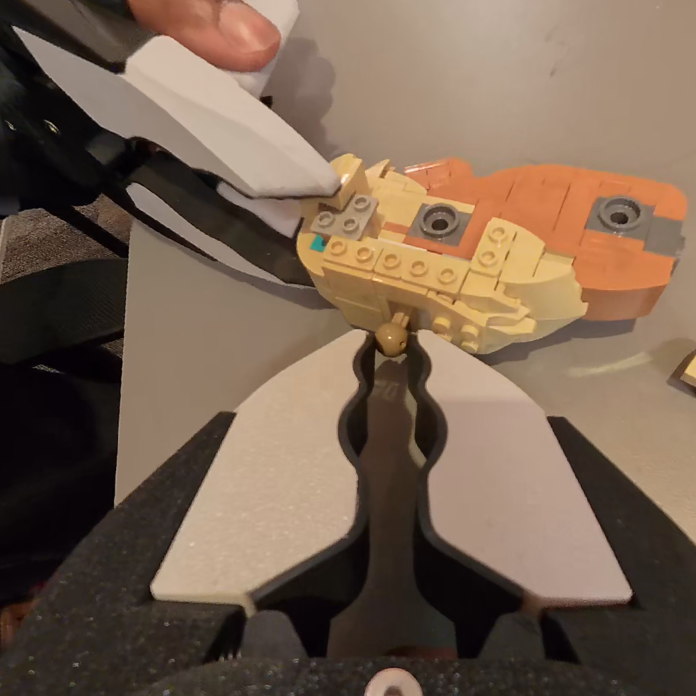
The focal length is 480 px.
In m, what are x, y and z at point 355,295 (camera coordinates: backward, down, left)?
(-0.141, -0.015, -0.003)

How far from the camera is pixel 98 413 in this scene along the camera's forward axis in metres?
0.357

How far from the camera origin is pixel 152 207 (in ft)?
0.639

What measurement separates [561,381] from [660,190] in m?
0.062

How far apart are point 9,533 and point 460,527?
279mm

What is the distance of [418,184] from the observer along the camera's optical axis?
0.145 m

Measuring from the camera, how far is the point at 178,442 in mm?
210

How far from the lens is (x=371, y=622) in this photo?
0.488ft

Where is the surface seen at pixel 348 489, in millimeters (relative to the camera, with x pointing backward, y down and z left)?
(-78, 24, -1)

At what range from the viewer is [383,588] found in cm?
15.1

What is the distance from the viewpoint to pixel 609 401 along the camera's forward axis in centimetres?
14.2

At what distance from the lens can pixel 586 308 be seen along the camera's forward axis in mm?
124

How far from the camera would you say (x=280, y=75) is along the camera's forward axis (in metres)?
0.276

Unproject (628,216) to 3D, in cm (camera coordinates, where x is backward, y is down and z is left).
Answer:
(-12.1, -3.4, -7.5)
